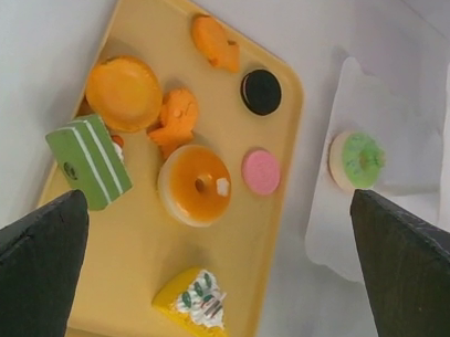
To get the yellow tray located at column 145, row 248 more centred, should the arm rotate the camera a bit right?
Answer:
no
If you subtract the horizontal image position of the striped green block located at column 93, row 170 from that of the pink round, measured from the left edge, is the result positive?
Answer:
yes
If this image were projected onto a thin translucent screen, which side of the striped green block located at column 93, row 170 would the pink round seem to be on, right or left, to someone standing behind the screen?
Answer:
left
